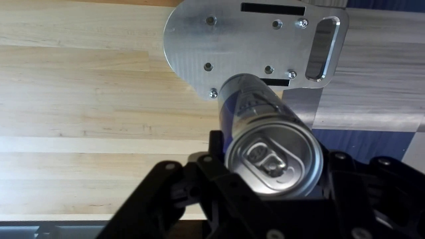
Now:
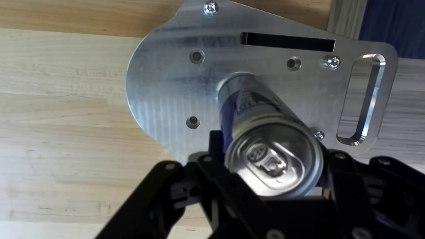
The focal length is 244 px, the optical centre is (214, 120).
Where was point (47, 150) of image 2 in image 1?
[108, 88]
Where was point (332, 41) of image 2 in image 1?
[303, 8]
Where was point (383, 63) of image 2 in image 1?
[339, 23]
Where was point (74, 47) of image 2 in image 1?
[126, 14]
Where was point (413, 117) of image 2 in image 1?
[392, 65]
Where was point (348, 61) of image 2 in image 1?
[313, 22]
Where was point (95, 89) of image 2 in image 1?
[140, 44]
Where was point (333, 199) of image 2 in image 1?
on the gripper
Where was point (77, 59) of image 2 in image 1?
[127, 23]
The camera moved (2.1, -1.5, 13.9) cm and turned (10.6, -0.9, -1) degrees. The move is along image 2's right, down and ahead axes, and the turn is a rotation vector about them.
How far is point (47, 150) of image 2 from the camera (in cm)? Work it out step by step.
Match in image 1: (108, 88)
Lens distortion: small
With the camera's turn undone = (108, 88) rotated by (-10.6, 0.9, 1) degrees = (113, 132)
Disparity in x = 113 - 47 = 66 px
Pixels from centre = 113 - 214 = -101 px
Depth = (focal length * move right - pixels from centre * move ahead) / disparity = (244 * 2.1 - (-101) * 13.9) / 66 = (512.4 - (-1403.9)) / 66 = 1916.3 / 66 = 29.0 cm
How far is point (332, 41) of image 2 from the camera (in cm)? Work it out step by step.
Match in image 1: (303, 8)
Lens distortion: small
With the camera's turn undone = (303, 8) rotated by (-10.6, 0.9, 1) degrees = (303, 60)
Disparity in x = 303 - 332 = -29 px
Pixels from centre = 303 - 214 = 89 px
Depth = (focal length * move right - pixels from centre * move ahead) / disparity = (244 * 2.1 - 89 * 13.9) / (-29) = (512.4 - 1237.1) / (-29) = -724.7 / (-29) = 25.0 cm
